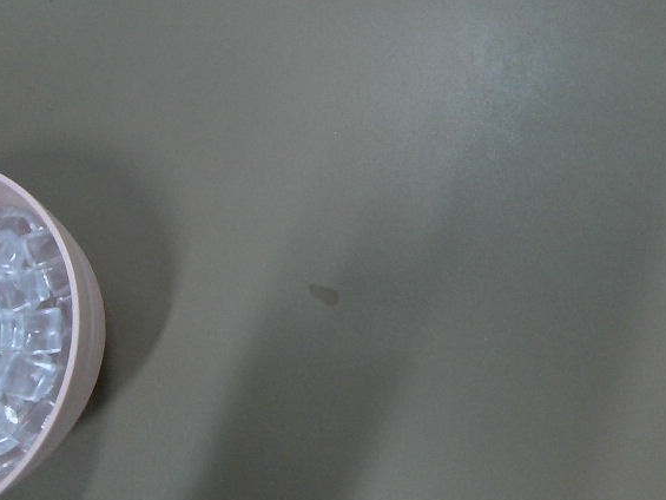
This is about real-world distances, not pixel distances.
**What's the straight distance from pixel column 516, row 379 over to pixel column 246, row 272?**
Approx. 19.2 centimetres

**i need the depth for pixel column 490, row 11**
Approx. 40.3 centimetres

**Camera distance of pixel column 468, row 212?**
Approx. 37.3 centimetres

**Please compute the straight-line distance between pixel column 468, row 212 and pixel column 602, row 491.**
Approx. 19.1 centimetres

